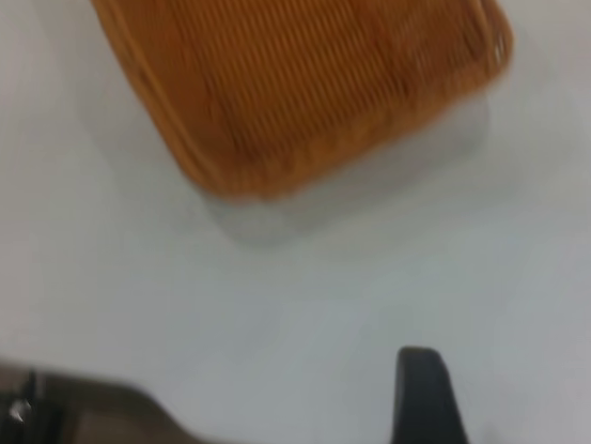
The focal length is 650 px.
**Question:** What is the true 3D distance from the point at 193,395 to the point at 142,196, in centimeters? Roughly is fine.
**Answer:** 14 cm.

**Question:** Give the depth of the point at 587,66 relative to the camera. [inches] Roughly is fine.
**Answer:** 18 in.

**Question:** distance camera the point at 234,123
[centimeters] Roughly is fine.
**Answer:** 45 cm.

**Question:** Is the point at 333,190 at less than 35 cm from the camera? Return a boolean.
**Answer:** False

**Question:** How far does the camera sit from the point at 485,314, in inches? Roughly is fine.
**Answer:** 16 in.

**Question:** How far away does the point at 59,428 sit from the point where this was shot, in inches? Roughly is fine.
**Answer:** 49 in.

